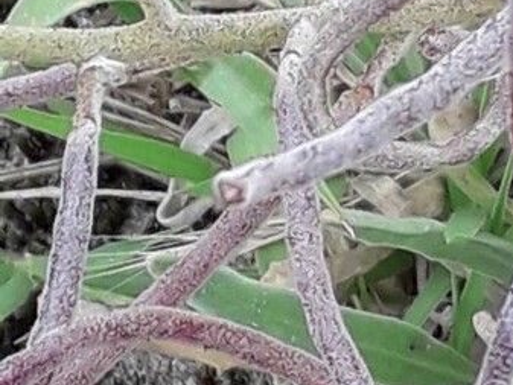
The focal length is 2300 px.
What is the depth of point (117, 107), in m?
0.32
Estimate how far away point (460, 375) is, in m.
0.29
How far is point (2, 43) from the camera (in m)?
0.25
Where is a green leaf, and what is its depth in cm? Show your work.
Location: (369, 330)
Endpoints: (152, 267), (472, 376)
Apparent size = √((472 - 152)² + (376 - 267)²) = 338 px
Real size ≈ 4.3 cm
Distance from the camera = focal length · real size / apparent size = 2300 · 4.3 / 338 = 29.3 cm
